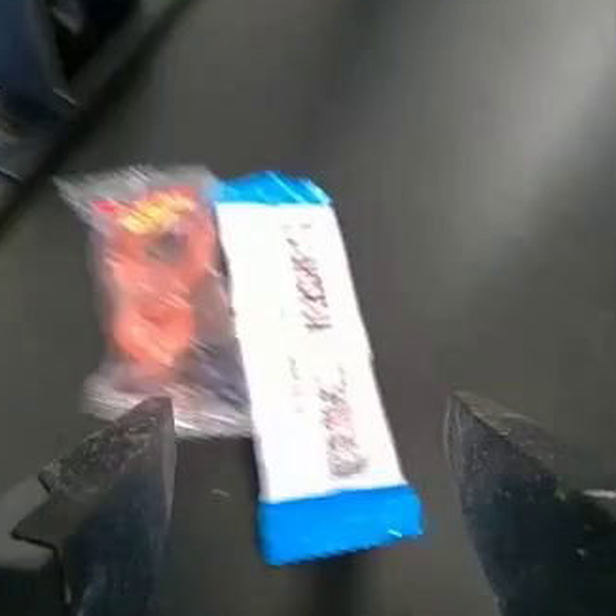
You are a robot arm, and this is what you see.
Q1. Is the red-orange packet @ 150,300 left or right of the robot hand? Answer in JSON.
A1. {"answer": "left"}

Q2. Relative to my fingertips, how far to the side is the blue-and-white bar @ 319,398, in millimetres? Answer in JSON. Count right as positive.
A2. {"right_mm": 6}

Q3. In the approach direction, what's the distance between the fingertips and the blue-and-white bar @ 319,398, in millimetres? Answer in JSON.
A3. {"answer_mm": 34}

